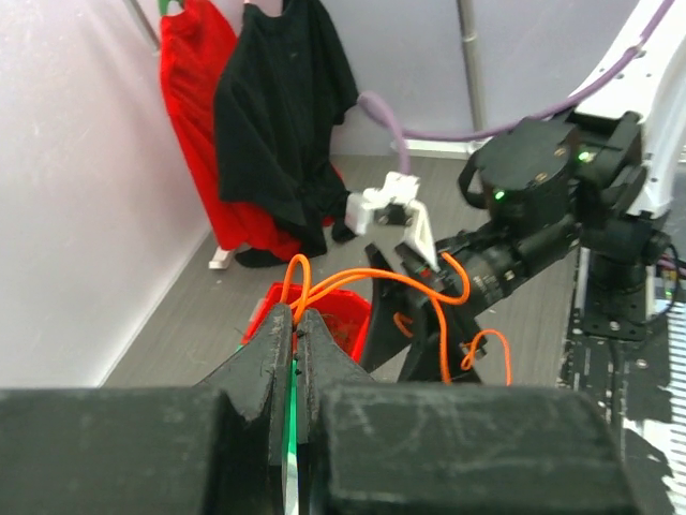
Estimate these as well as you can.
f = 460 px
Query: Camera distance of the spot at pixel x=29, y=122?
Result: Approx. 66 centimetres
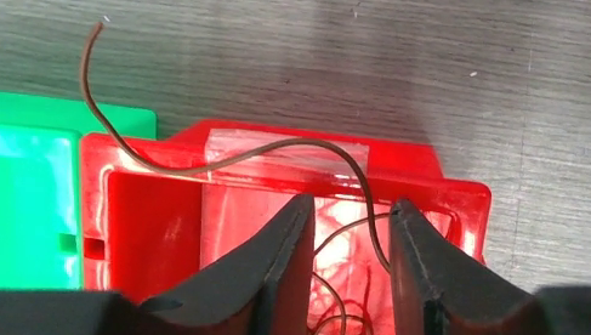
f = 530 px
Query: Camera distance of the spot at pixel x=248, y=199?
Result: Approx. 24 centimetres
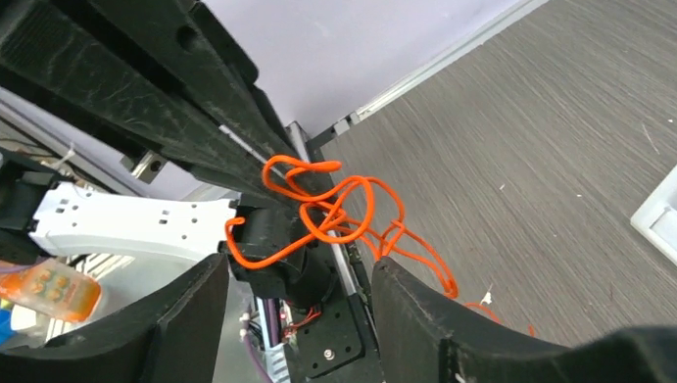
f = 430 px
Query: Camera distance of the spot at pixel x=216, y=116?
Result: Approx. 15 centimetres
